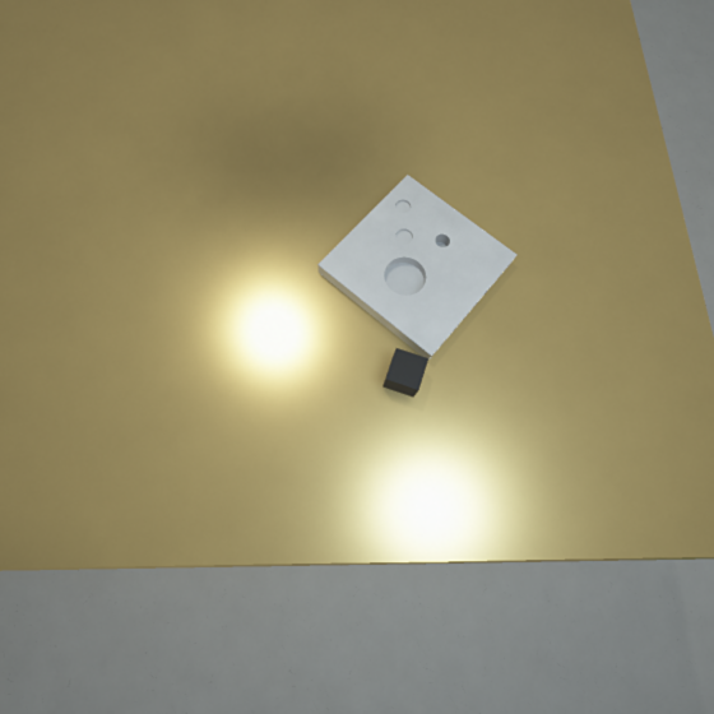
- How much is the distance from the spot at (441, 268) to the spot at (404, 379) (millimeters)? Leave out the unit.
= 125
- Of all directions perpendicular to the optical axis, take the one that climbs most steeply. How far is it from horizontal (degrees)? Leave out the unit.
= 17
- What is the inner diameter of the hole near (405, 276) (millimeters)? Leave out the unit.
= 42
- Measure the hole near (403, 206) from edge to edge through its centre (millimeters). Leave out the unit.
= 16
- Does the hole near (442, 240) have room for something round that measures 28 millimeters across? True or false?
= false
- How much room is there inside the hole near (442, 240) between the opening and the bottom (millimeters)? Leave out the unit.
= 15
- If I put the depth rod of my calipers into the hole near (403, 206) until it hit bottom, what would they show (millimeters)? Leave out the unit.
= 3
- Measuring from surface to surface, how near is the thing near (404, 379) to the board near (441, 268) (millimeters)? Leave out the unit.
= 9
